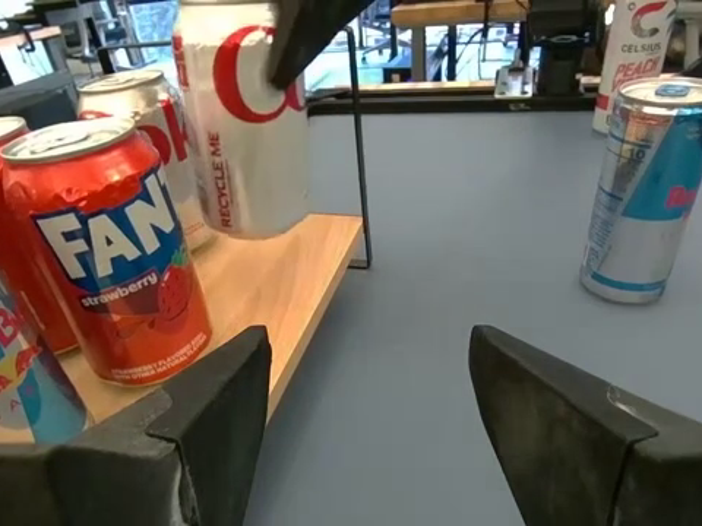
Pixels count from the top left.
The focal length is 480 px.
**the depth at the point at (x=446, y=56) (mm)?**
about 2969mm

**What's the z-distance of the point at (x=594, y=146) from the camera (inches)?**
about 22.9in

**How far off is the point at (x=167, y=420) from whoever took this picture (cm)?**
about 6.3cm

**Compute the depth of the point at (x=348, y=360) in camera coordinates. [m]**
about 0.310m

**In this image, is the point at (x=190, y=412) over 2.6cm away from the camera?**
yes

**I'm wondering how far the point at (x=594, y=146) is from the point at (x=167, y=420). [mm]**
about 628mm

